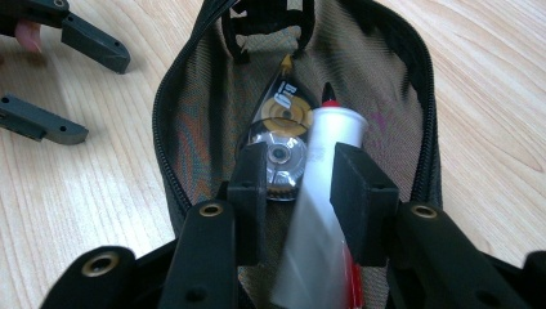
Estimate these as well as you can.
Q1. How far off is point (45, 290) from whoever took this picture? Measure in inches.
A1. 5.4in

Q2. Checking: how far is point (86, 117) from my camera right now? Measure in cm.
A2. 18.4cm

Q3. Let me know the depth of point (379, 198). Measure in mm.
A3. 71mm

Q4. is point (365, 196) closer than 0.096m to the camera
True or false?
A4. true

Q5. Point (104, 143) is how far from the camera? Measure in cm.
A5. 17.5cm

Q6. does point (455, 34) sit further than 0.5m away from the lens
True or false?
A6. false

